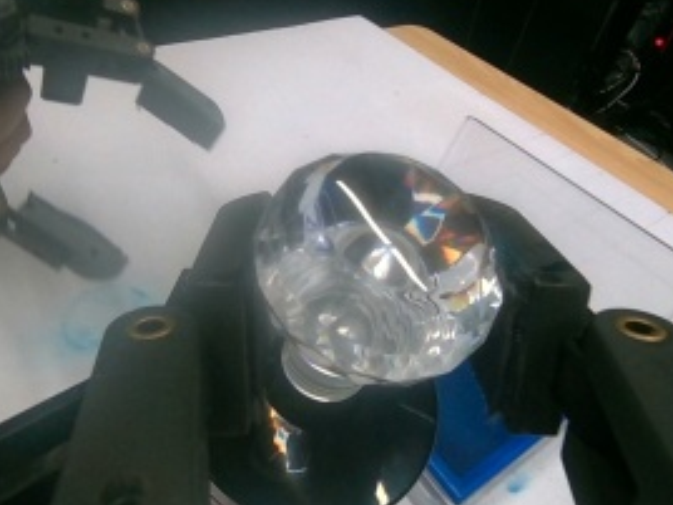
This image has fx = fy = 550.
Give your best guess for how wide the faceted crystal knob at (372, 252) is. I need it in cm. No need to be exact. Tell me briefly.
It's about 4 centimetres across.

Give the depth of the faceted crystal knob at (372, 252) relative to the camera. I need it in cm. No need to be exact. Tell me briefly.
About 8 centimetres from the camera.

